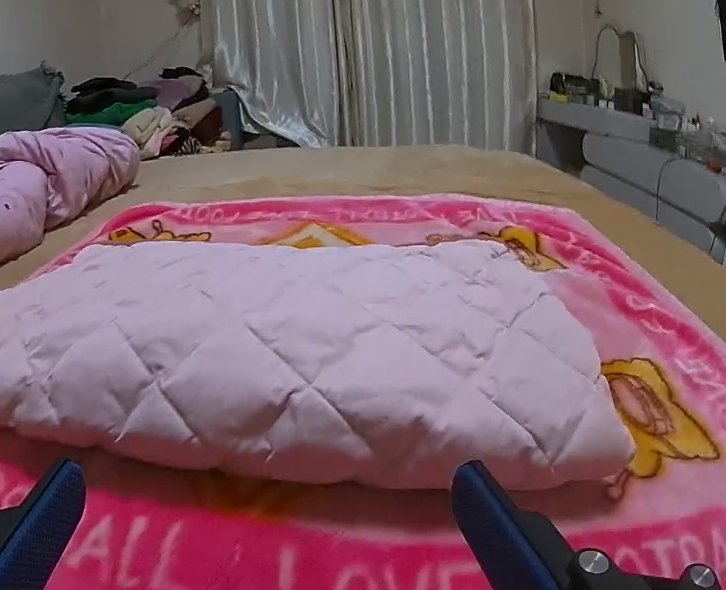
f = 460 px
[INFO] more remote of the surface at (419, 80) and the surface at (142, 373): surface at (419, 80)
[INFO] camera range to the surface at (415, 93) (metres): 2.70
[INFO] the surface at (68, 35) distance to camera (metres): 2.00
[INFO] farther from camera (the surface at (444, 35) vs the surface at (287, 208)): surface at (444, 35)
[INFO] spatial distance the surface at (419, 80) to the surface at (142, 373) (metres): 2.83
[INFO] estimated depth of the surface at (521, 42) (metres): 2.53
